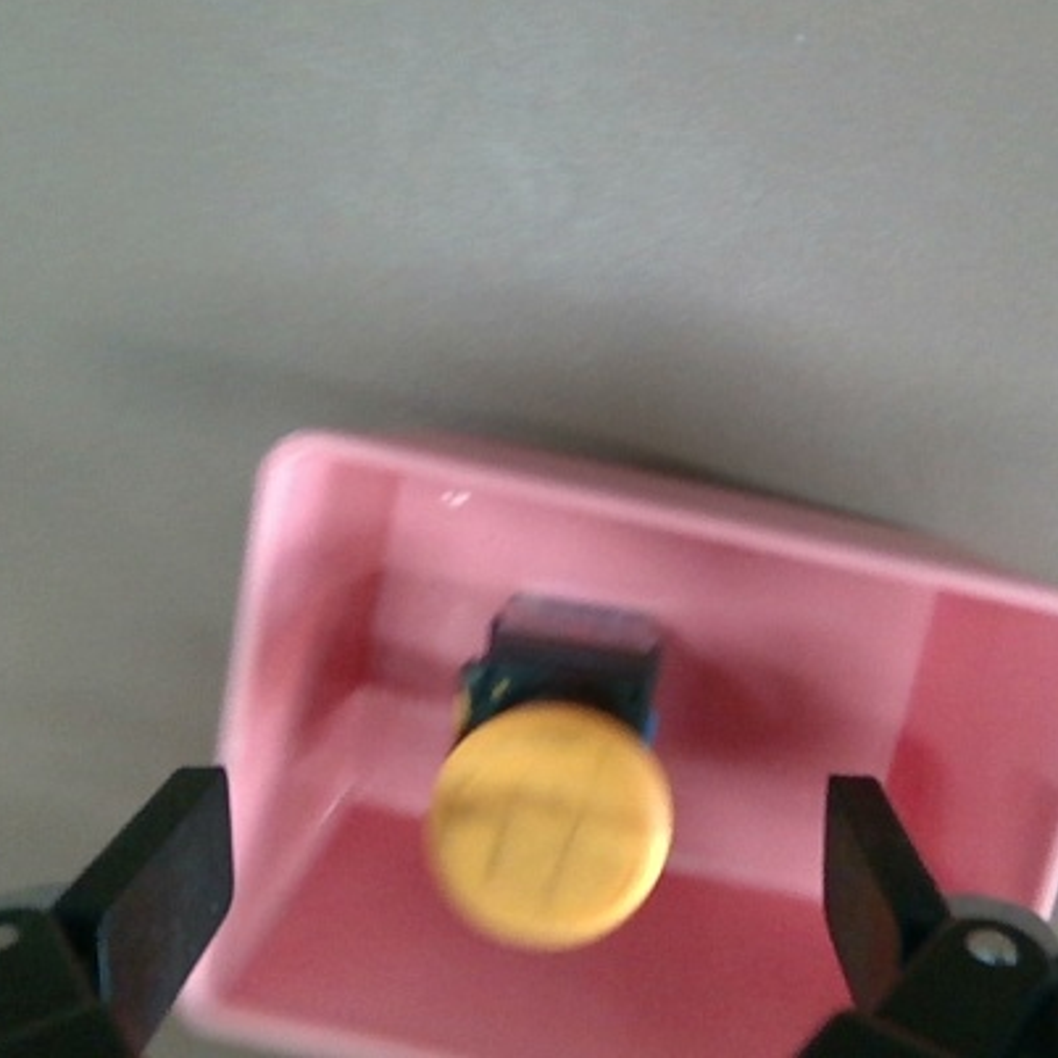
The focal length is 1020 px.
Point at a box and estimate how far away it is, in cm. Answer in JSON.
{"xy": [993, 717], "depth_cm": 20.1}
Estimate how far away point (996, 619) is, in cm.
20.6
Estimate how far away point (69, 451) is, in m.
0.24
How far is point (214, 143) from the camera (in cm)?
22.5
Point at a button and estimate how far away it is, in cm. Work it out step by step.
Location: (548, 825)
Endpoints: (451, 752), (672, 800)
Apparent size = √((672 - 451)² + (800 - 752)²) = 226 px
True size ≈ 3.6 cm
Distance from the camera = focal length · true size / apparent size = 1020 · 3.6 / 226 = 16.2 cm
